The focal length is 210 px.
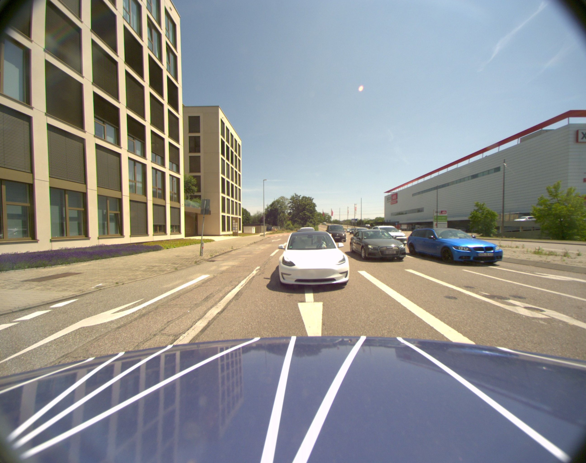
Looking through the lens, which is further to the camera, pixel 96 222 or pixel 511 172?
pixel 511 172

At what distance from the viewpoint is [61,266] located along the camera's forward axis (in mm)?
8684

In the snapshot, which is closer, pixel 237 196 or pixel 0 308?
pixel 0 308

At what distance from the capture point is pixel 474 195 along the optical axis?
79787mm

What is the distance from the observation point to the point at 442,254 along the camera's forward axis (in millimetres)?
8543

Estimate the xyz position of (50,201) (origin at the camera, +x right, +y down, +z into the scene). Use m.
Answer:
(-13.83, -1.85, 11.65)

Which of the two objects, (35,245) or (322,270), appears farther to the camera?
(35,245)

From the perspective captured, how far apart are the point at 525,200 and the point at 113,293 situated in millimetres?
92961

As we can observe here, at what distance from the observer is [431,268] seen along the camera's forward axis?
7.92m

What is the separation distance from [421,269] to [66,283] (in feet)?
39.9

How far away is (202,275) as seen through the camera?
794 cm

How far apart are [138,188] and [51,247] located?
8.38 metres

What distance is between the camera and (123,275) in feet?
26.2

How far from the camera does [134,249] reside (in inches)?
546

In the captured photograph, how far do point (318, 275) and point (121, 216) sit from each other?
18.5m

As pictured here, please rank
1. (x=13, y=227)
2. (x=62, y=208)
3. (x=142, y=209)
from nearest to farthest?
(x=13, y=227) < (x=62, y=208) < (x=142, y=209)

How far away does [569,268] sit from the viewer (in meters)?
6.73

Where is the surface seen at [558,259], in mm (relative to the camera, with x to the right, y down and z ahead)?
(11019, 1089, 8572)

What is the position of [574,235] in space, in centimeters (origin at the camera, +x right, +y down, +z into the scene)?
(3537, 26, 2597)

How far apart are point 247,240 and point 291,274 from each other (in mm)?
24358

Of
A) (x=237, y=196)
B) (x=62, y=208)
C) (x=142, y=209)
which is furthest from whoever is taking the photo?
(x=237, y=196)

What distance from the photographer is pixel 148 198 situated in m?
19.1

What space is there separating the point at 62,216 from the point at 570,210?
170 ft
